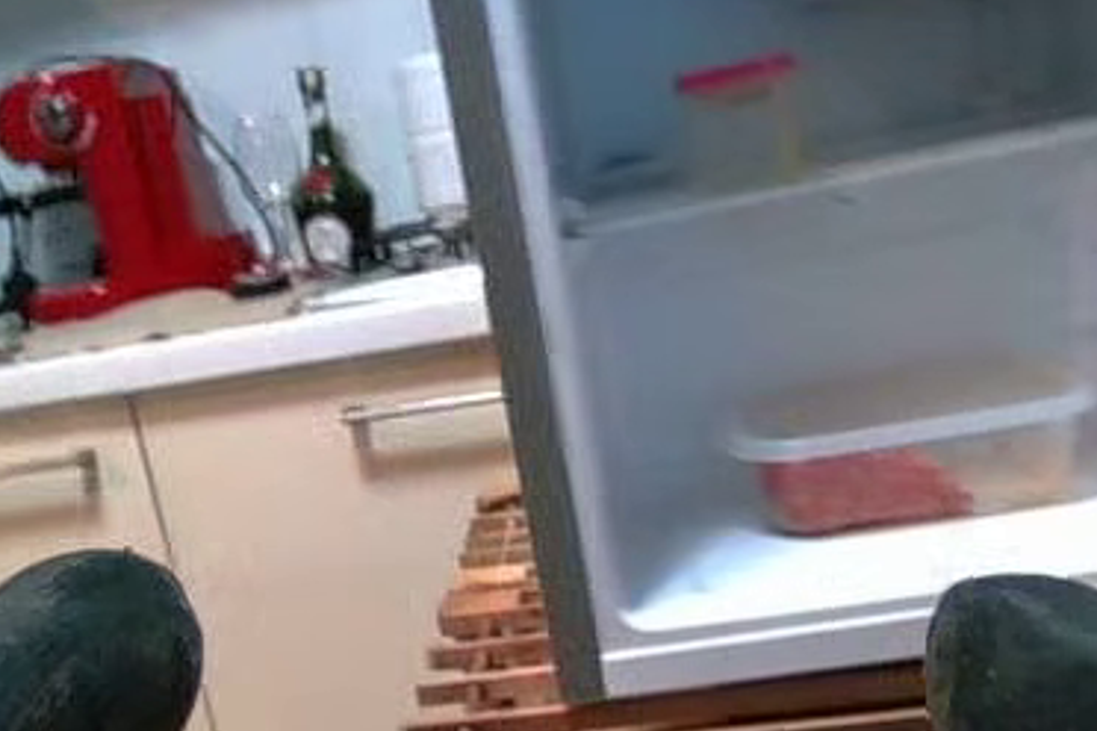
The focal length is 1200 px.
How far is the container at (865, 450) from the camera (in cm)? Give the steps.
Actual span ≈ 16.2 cm
Opposite edges: (752, 464), (1074, 425)
Span in pixels = √((1074 − 752)² + (464 − 425)²) = 324 px
Depth = focal length × actual span ÷ span in pixels = 1200 × 16.2 ÷ 324 = 60.0 cm
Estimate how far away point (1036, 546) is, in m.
0.575
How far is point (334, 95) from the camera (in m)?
1.391
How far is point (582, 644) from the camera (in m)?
0.580
